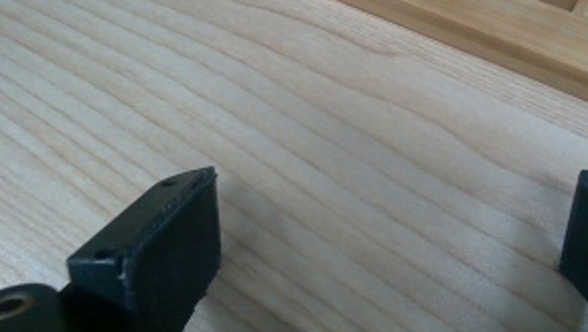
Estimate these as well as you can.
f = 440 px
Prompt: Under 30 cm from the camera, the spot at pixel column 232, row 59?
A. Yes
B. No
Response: A.

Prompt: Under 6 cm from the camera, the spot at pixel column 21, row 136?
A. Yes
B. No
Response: B.

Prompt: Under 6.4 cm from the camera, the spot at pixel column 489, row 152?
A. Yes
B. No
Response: B.

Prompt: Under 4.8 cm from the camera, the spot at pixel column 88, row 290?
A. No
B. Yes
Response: A.

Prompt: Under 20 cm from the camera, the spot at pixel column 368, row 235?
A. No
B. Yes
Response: B.

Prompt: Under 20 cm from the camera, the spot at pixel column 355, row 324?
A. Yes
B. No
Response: A.

